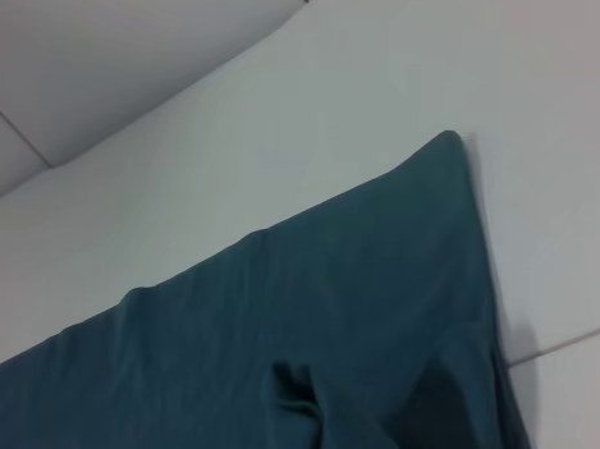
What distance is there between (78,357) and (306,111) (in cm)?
28.2

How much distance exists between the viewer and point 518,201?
1.442 feet

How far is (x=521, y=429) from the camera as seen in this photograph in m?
0.323

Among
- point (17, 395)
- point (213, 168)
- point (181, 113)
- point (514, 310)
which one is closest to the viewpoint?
point (514, 310)

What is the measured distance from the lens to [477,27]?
0.612 meters

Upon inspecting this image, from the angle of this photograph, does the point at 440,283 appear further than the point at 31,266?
No

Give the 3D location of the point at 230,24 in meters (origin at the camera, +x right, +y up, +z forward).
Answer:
(-0.078, 0.224, 0.881)

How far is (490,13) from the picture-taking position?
618 mm

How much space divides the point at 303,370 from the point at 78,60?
69.4 centimetres

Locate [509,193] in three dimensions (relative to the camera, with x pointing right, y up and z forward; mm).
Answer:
(119, 17, 449)

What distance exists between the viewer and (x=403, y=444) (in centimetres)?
34.5

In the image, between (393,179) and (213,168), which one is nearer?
(393,179)

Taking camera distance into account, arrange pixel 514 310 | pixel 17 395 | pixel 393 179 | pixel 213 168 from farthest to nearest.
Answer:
pixel 213 168, pixel 17 395, pixel 393 179, pixel 514 310

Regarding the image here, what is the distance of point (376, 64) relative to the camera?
66.9cm

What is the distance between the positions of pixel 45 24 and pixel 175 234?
37.7 centimetres

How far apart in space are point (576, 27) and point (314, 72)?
0.261 meters

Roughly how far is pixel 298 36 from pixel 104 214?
0.274 metres

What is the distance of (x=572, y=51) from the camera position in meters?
0.517

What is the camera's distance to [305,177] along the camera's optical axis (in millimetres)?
599

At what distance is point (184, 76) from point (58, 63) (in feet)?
0.488

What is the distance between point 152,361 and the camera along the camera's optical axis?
1.744 ft

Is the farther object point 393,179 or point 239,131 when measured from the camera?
point 239,131

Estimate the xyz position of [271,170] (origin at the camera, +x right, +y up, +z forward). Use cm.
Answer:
(-2.3, 4.4, 64.1)
